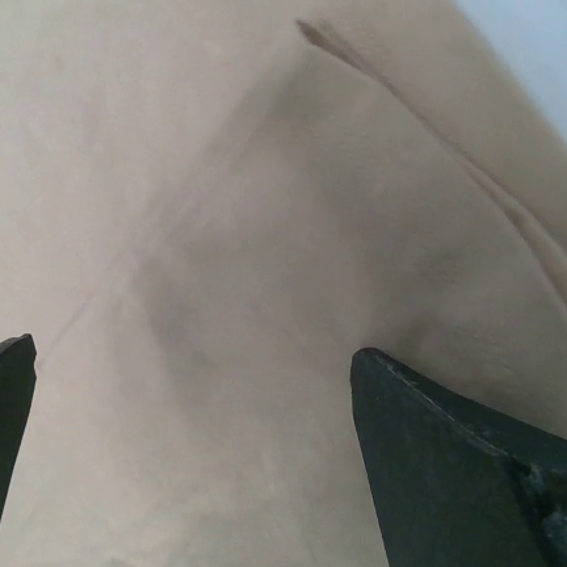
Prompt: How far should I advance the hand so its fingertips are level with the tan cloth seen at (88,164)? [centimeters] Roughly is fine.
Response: In the pointing direction, the distance still to close between the jaws and the tan cloth is 8 cm.

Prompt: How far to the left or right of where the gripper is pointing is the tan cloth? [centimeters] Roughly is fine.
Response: I need to move sideways to line up with the tan cloth, and the move is 4 cm left.

